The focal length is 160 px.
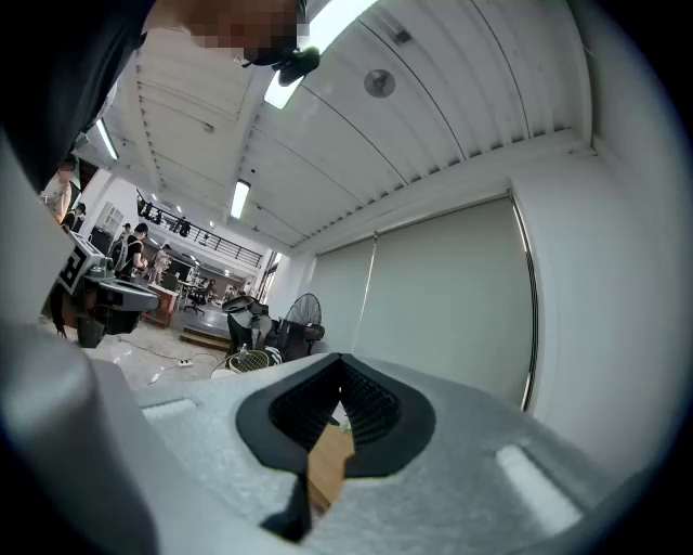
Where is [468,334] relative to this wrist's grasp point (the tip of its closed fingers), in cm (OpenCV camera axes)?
(96.6, 40.5, 98.2)

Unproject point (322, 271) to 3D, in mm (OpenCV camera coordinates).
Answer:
(-459, -91, 3053)

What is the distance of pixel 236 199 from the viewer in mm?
2014

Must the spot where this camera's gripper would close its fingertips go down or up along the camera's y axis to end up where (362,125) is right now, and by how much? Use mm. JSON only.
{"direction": "up", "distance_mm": 1420}

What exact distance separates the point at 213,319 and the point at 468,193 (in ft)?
17.950

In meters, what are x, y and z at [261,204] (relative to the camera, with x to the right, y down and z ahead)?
(-1.482, -1.254, 2.552)

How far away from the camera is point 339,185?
1.954 meters

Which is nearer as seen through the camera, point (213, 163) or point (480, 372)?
point (480, 372)

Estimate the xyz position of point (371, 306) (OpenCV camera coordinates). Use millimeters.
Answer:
(299, 353, 1918)

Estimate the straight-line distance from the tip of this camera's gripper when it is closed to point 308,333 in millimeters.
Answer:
1557

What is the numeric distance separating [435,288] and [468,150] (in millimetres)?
1385

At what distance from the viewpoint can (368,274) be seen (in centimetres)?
213.9

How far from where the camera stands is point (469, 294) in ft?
3.882

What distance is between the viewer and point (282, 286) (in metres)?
3.878

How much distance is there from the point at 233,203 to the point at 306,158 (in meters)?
1.367

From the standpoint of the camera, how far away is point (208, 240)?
16.382 ft

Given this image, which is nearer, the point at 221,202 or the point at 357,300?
the point at 357,300

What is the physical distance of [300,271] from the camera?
332.9 cm

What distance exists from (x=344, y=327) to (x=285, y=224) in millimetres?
2301

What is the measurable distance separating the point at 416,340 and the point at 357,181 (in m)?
1.865

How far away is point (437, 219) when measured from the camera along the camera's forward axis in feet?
5.334

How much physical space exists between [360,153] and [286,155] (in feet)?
2.820

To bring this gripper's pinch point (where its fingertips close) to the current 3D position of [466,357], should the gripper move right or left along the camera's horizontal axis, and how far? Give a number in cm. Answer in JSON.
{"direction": "right", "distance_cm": 93.0}

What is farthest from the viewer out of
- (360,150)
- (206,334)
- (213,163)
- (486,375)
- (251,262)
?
(251,262)

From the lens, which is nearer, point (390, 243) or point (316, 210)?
point (390, 243)

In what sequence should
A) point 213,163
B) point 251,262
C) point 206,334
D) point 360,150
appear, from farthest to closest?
point 251,262
point 206,334
point 213,163
point 360,150

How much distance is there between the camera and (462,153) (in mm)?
1172
